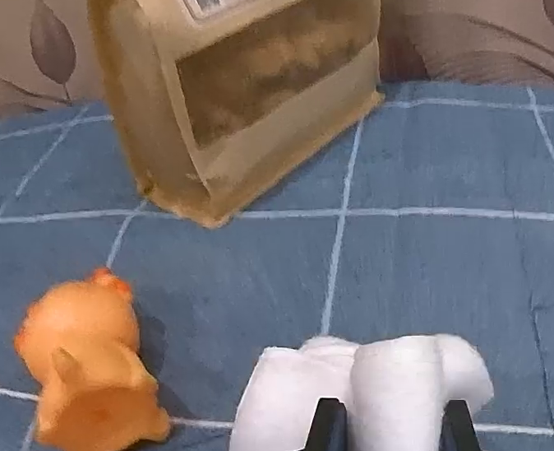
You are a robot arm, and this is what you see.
the orange pig toy near [92, 369] compared to the tan snack bag near [233, 7], nearer ... orange pig toy
farthest of the point at [105, 299] and the folded white towel near [395, 432] ... point at [105, 299]
range the point at [267, 341] to the point at [105, 299] (inches) ... 2.7
deeper of the point at [85, 426] and the point at [423, 121] ... point at [423, 121]
